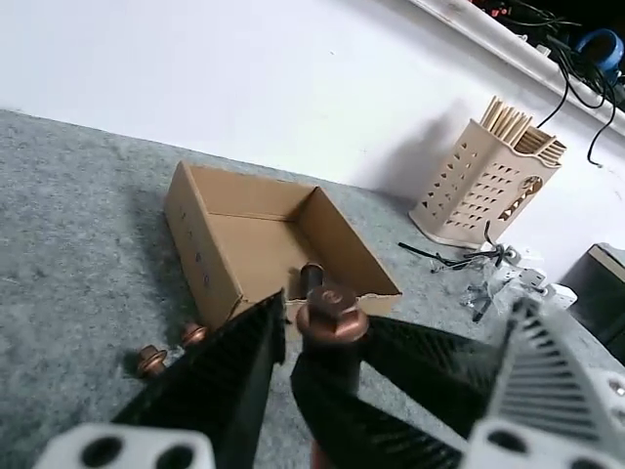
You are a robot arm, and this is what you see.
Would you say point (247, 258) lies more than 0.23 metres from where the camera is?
Yes.
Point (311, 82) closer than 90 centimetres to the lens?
Yes.
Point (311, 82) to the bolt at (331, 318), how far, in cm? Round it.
44
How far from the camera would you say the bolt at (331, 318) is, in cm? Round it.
13
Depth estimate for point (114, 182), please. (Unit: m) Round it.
0.39
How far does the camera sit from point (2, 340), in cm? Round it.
23
